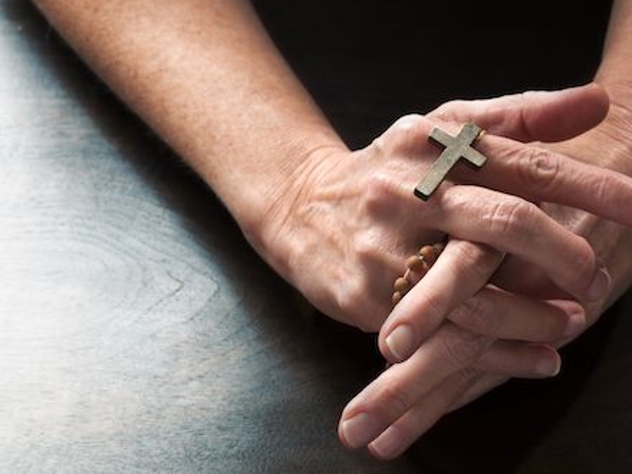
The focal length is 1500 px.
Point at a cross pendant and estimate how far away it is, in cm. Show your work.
Position in the image: (450, 157)
Endpoints: (417, 196), (477, 125)
Size in pixels = √((477 - 417)² + (196 - 125)²) = 93 px
Actual size ≈ 3.6 cm
Depth = focal length × actual size / size in pixels = 1500 × 3.6 / 93 = 58.1 cm
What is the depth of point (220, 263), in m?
0.656
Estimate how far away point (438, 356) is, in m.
0.584
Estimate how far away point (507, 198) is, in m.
0.574
